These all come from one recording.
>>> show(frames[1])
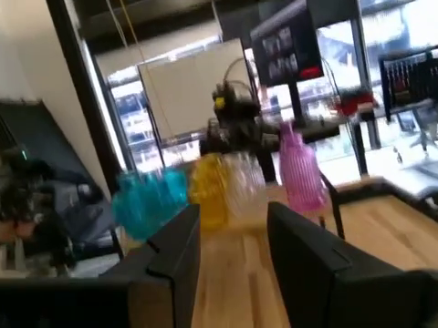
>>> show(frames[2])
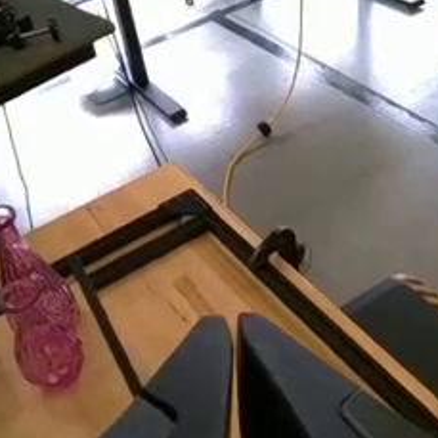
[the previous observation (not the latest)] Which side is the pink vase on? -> Right.
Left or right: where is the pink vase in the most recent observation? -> Left.
